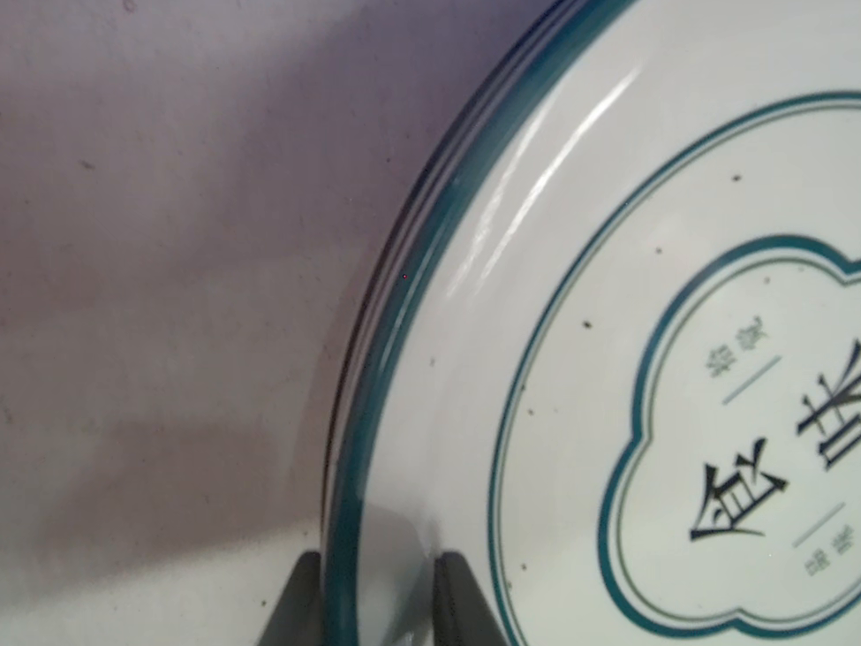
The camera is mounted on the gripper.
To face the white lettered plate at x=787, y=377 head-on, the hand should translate 3.2 inches right and 0.6 inches up.
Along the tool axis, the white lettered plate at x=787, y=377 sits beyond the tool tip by 1.2 inches.
